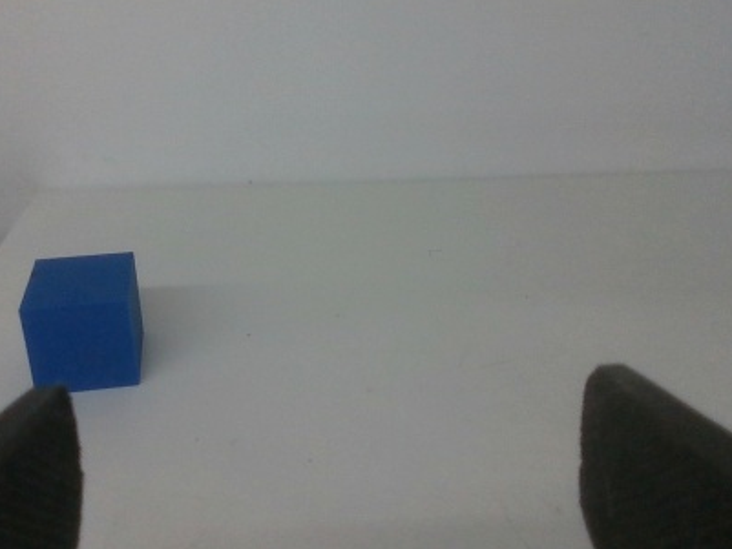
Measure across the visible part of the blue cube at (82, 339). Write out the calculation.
True size: about 6.7 cm
Opposite edges: (75, 258), (87, 389)
Size in pixels = sqrt((87 - 75)^2 + (389 - 258)^2) = 132 px
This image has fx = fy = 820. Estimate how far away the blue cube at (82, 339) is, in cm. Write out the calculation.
Distance from the camera = focal length * true size / size in pixels = 820 * 6.7 / 132 = 41.6 cm
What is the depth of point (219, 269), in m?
0.537
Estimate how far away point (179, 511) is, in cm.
34.8
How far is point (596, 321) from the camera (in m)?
0.464
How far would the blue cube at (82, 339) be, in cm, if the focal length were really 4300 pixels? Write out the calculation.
Distance from the camera = focal length * true size / size in pixels = 4300 * 6.7 / 132 = 218.3 cm
